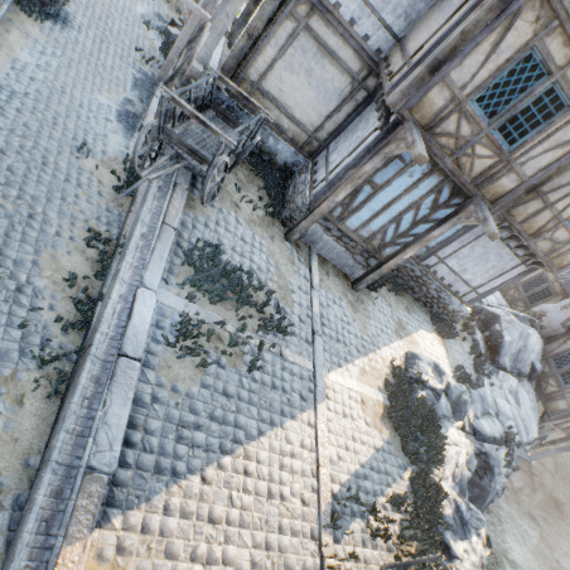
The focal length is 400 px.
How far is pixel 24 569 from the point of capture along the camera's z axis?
406cm

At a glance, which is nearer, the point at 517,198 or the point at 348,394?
the point at 348,394

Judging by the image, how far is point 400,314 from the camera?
13214 millimetres

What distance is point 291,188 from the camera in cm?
1180

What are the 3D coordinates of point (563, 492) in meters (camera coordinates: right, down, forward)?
(23.70, 17.70, 32.63)

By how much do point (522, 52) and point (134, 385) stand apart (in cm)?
900

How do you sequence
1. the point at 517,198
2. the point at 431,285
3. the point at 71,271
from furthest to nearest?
1. the point at 431,285
2. the point at 517,198
3. the point at 71,271

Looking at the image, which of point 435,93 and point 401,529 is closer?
point 401,529

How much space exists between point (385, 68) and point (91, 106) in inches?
345

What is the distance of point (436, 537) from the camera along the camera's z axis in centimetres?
824

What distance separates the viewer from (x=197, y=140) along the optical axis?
31.1ft

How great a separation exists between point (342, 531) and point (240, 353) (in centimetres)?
373

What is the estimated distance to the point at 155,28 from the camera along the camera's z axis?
1944 cm

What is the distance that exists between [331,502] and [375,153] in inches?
286

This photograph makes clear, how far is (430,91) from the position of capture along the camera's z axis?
840 centimetres

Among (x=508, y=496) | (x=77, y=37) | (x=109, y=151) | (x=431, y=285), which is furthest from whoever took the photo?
(x=508, y=496)

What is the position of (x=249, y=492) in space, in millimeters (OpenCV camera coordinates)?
(-564, 3317, 6211)

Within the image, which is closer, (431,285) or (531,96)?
(531,96)

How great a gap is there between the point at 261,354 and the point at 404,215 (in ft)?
18.0

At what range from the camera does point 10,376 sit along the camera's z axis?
19.3 feet

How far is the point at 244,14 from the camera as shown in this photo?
1217cm

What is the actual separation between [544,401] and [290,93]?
17.5m

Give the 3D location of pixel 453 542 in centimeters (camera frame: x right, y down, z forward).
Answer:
(378, 579, 855)
